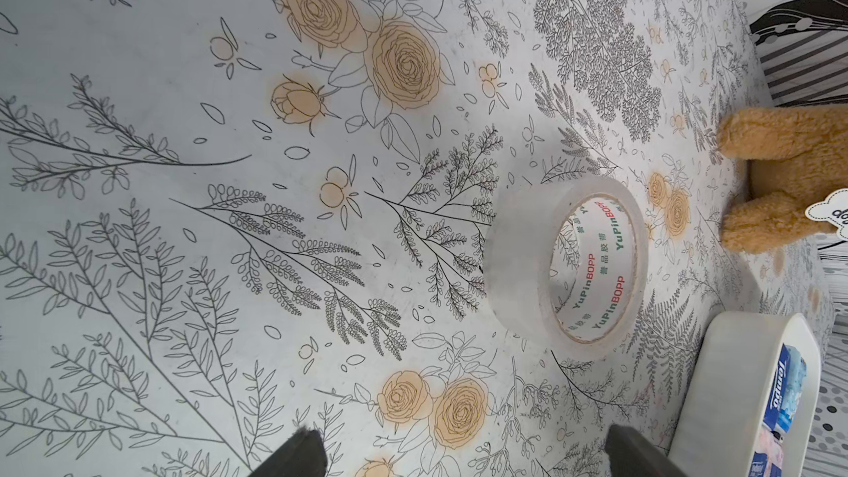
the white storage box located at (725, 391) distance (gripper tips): 35cm
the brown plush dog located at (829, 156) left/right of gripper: right
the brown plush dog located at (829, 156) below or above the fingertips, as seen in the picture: above
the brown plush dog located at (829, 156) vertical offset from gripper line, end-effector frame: 2cm up
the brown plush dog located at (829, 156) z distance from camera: 30cm
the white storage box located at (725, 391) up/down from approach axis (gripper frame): 17cm down
